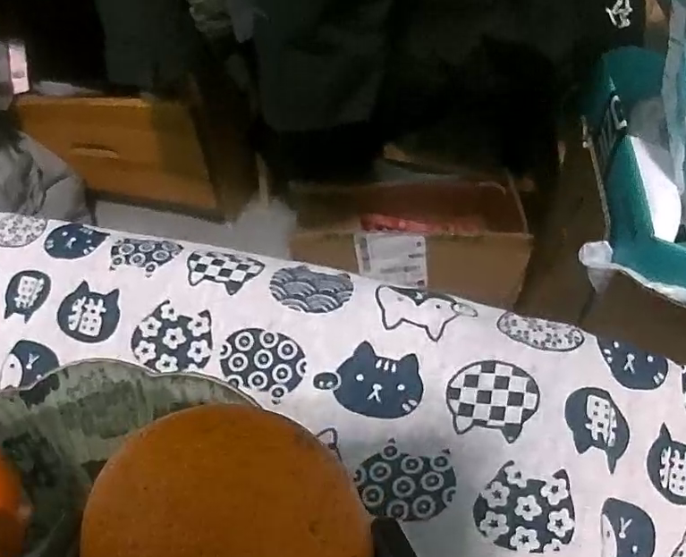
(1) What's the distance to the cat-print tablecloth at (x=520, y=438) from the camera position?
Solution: Around 209 millimeters.
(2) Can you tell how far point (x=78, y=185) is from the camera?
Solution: 793 millimeters from the camera.
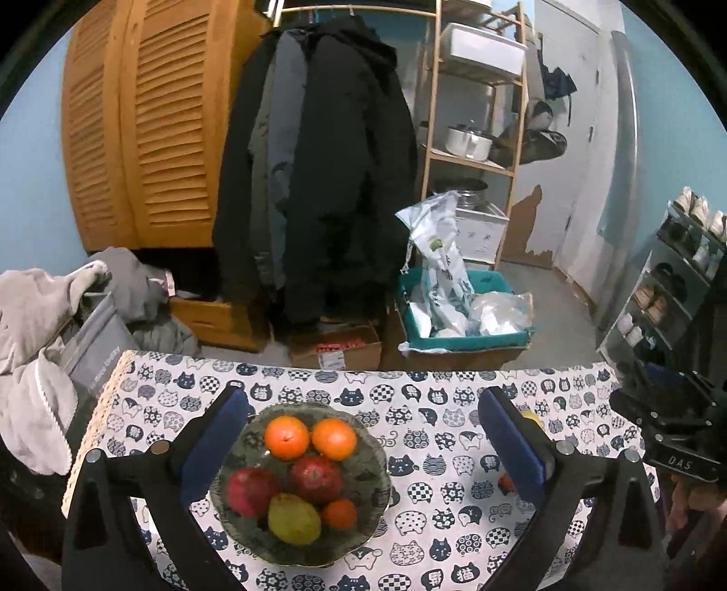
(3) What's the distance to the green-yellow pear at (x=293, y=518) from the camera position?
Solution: Around 239 millimeters.
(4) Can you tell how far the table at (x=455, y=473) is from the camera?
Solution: 345 millimeters from the camera.
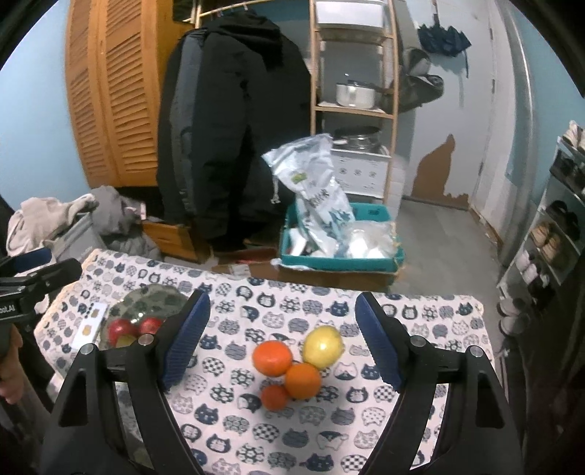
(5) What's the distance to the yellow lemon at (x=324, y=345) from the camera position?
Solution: Around 327 millimeters.
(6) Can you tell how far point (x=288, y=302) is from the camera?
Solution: 449 millimeters from the camera.
